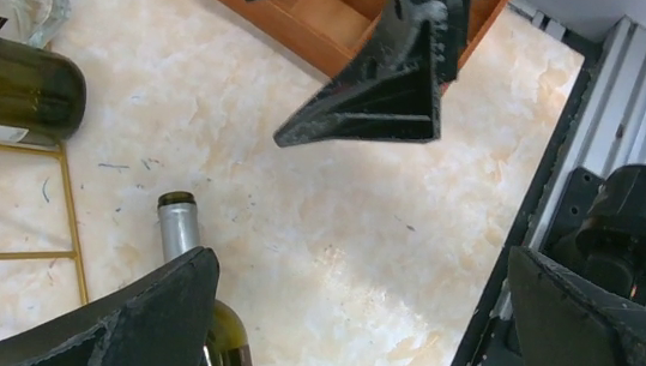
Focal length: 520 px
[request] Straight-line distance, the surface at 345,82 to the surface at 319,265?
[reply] around 0.255 m
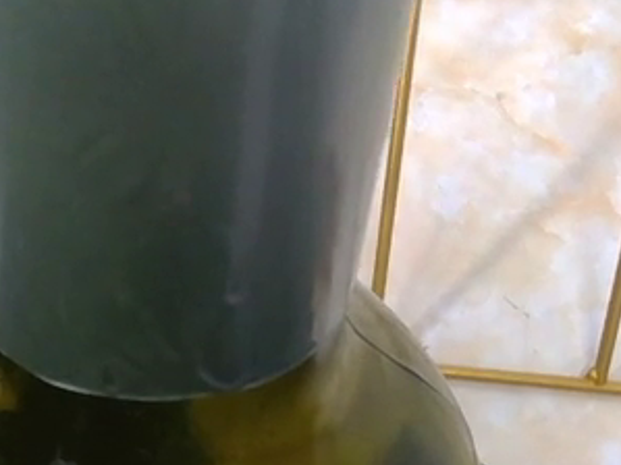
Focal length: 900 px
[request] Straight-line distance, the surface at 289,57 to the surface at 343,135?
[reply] around 0.010 m
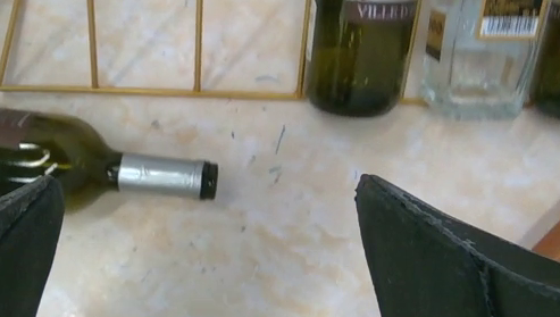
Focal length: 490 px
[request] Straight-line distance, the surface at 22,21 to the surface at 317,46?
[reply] around 0.265 m
